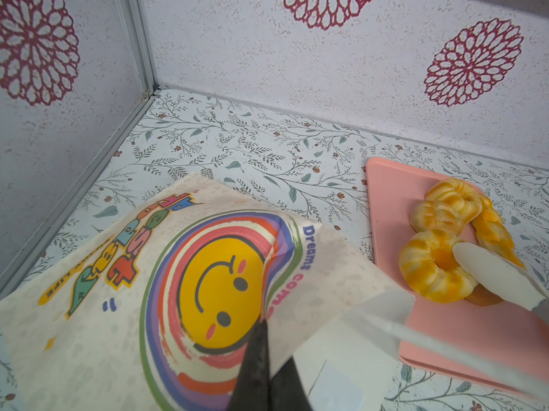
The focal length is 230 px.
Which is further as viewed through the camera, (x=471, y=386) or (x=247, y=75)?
(x=247, y=75)

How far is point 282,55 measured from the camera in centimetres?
53.6

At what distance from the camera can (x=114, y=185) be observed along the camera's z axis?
38.3 cm

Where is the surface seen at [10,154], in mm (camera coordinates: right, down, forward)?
(-367, -67, 307)

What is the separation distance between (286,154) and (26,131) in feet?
1.396

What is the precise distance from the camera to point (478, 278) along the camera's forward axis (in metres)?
0.299

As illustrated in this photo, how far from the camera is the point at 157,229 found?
170mm

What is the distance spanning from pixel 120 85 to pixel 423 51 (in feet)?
2.203

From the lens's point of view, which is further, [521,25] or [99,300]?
[521,25]

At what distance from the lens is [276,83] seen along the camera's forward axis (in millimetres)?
581

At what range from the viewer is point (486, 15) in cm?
45.7

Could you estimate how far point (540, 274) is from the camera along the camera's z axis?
44.3cm

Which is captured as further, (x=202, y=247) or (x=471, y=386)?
(x=471, y=386)

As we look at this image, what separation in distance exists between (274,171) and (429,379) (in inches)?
14.89

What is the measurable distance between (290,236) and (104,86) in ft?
1.790

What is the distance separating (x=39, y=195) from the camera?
360mm

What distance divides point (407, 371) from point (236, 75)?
633 mm

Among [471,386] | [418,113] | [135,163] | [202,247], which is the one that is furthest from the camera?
[418,113]

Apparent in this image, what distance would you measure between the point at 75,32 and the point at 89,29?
3.4cm

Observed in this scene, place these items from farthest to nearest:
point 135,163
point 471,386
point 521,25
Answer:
1. point 521,25
2. point 135,163
3. point 471,386

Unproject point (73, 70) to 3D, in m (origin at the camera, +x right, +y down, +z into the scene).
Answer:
(-0.345, -0.217, 0.383)

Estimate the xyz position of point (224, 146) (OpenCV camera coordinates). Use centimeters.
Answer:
(-10.6, -11.7, 48.3)

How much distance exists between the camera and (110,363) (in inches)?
4.86
